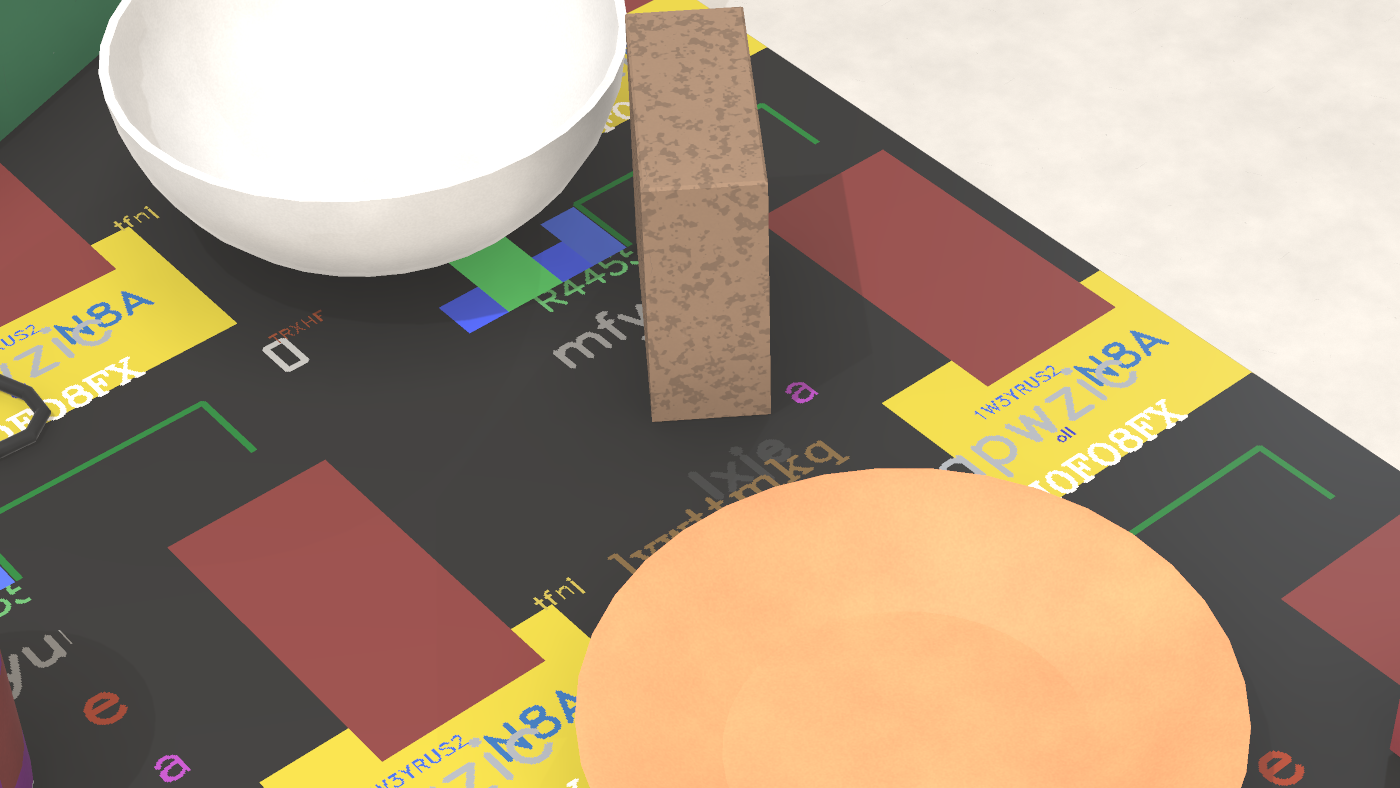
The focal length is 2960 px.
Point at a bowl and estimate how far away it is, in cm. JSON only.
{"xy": [362, 119], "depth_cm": 97.6}
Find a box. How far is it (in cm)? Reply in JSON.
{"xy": [700, 213], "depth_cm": 81.9}
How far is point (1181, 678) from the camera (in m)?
0.771
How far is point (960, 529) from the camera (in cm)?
81.5
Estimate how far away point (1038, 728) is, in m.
0.776
